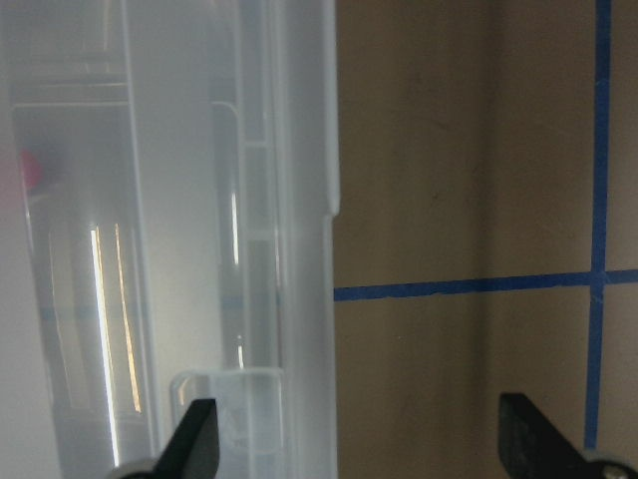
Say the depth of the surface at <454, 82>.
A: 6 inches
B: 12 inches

B

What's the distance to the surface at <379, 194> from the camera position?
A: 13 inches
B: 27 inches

A

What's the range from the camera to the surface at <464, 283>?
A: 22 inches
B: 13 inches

B

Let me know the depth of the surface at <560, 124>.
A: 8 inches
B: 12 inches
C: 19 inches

B

